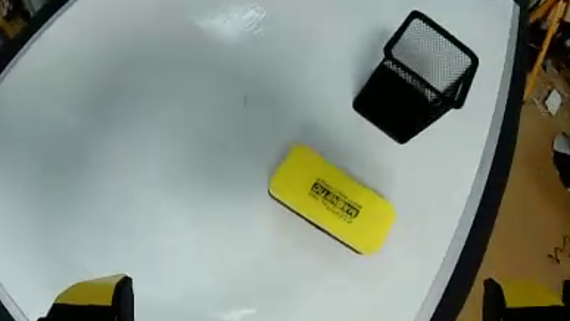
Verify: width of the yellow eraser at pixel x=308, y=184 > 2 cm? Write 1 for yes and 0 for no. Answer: 1
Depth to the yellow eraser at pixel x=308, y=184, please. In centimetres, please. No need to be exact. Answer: 26 cm.
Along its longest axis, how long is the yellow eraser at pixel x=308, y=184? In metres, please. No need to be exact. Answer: 0.11 m.
